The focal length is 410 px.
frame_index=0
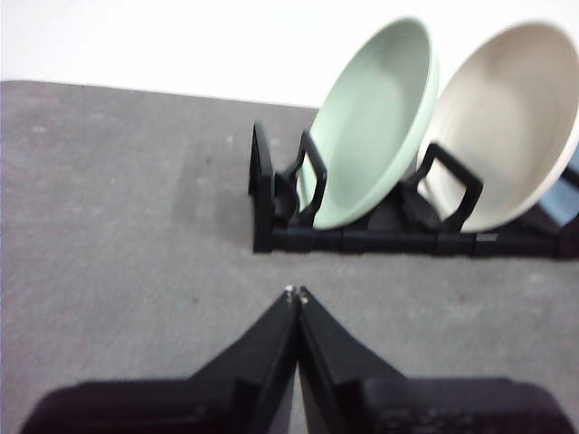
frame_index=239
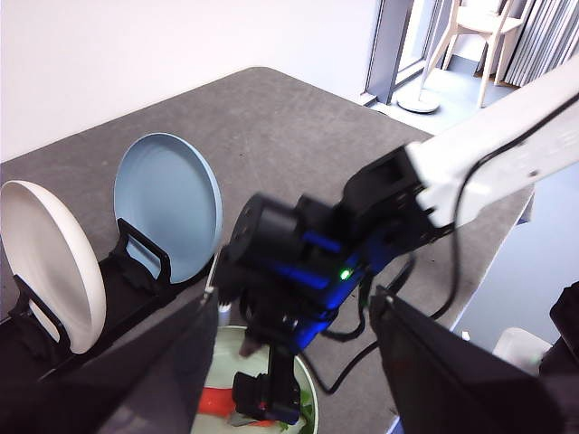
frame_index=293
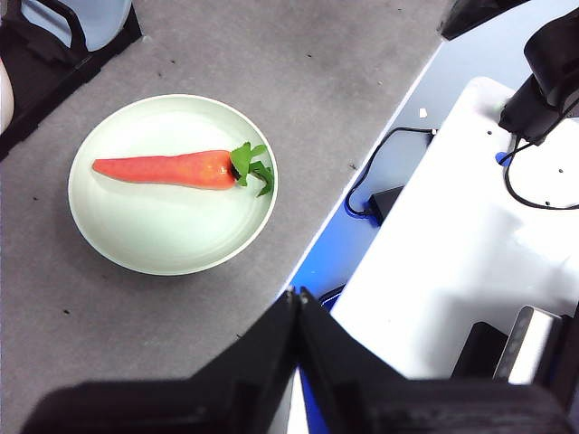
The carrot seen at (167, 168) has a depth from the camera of 40.3 cm.
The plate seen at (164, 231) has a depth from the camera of 40.9 cm.
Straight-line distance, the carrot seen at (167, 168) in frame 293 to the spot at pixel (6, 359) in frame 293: 21.7 cm.
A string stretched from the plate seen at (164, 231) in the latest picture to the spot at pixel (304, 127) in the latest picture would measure 19.7 cm.
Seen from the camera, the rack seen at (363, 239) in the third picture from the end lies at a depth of 37.7 cm.
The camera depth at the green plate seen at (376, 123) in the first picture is 38.6 cm.
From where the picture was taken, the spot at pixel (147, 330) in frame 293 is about 37.7 cm away.
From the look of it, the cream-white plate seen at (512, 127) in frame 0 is 40.5 cm from the camera.
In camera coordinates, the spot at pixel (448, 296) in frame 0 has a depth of 34.9 cm.
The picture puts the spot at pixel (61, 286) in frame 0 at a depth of 29.4 cm.
